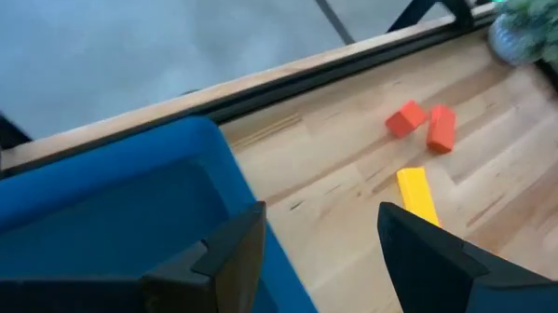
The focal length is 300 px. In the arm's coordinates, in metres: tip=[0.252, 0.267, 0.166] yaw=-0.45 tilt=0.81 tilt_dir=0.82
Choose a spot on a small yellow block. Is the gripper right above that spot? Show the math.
Small yellow block: pixel (415, 189)
Going straight down, the gripper lands at: (251, 265)
Offset right in the image ≈ 0.176 m
Offset up in the image ≈ 0.086 m
Image right, in the arm's axes = (cos(yaw), sin(yaw)) = (cos(-0.45), sin(-0.45)) = (0.900, -0.435)
Image up, in the arm's axes = (-sin(yaw), cos(yaw)) = (0.435, 0.900)
Move = offset right × image right + offset up × image up = 0.176 × (0.900, -0.435) + 0.086 × (0.435, 0.900) = (0.196, 0.001) m
Goal = tip + move = (0.252, 0.267) + (0.196, 0.001) = (0.448, 0.268) m
Distance to move = √(0.196² + 0.001²) = 0.196 m
Lined up (within 0.02 m)? 0.196 ≥ 0.02, so no
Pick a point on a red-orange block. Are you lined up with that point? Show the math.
Red-orange block: pixel (406, 119)
Going straight down, the gripper lands at: (251, 265)
Offset right in the image ≈ 0.166 m
Offset up in the image ≈ 0.165 m
Image right, in the arm's axes = (cos(yaw), sin(yaw)) = (cos(-0.45), sin(-0.45)) = (0.900, -0.435)
Image up, in the arm's axes = (-sin(yaw), cos(yaw)) = (0.435, 0.900)
Move = offset right × image right + offset up × image up = 0.166 × (0.900, -0.435) + 0.165 × (0.435, 0.900) = (0.221, 0.076) m
Goal = tip + move = (0.252, 0.267) + (0.221, 0.076) = (0.473, 0.343) m
Distance to move = √(0.221² + 0.076²) = 0.234 m
Lined up (within 0.02 m)? 0.234 ≥ 0.02, so no
